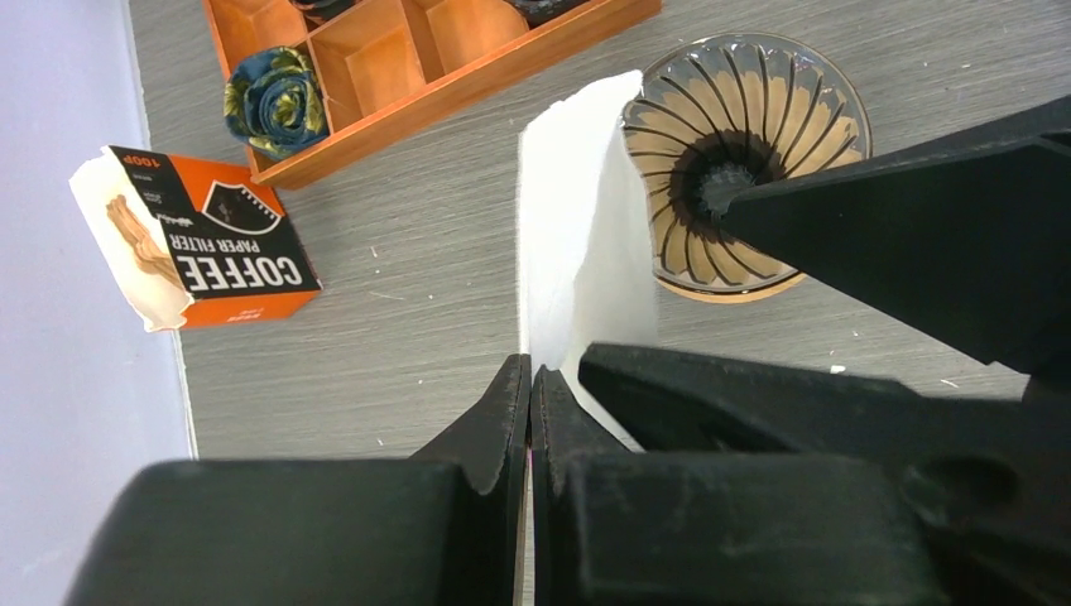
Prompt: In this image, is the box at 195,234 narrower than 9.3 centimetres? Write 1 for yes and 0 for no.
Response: 0

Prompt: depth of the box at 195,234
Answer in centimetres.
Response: Its depth is about 39.7 centimetres.

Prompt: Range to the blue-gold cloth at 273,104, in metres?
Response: Depth: 0.450 metres.

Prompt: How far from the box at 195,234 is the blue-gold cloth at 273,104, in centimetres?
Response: About 13.0 centimetres, straight-line.

